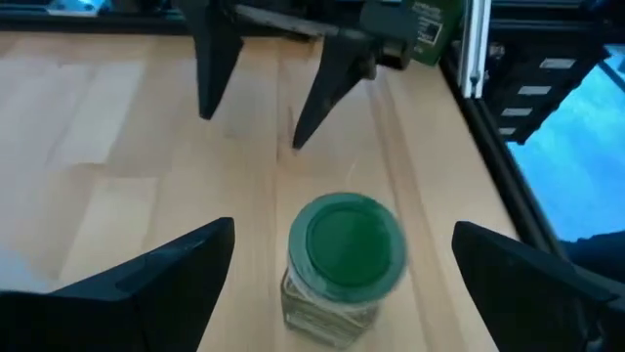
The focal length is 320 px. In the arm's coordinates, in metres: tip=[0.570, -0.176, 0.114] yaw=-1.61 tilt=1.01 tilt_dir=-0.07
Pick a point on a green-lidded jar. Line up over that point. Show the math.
Green-lidded jar: pixel (344, 273)
Going straight down, the gripper lands at: (340, 250)
Offset right in the picture ~ 0.001 m
Offset up in the picture ~ -0.008 m
Picture right, in the arm's axes = (cos(yaw), sin(yaw)) = (cos(-1.61), sin(-1.61)) = (-0.039, -0.999)
Picture up, in the arm's axes = (-sin(yaw), cos(yaw)) = (0.999, -0.039)
Move = offset right * picture right + offset up * picture up = 0.001 * (-0.039, -0.999) + (-0.008) * (0.999, -0.039) = (-0.008, -0.001) m
Goal = tip + move = (0.570, -0.176) + (-0.008, -0.001) = (0.562, -0.177) m
Distance to move = sqrt((-0.008)**2 + (-0.001)**2) = 0.008 m
Lined up to begin with (within 0.02 m)? 0.008 < 0.02, so yes
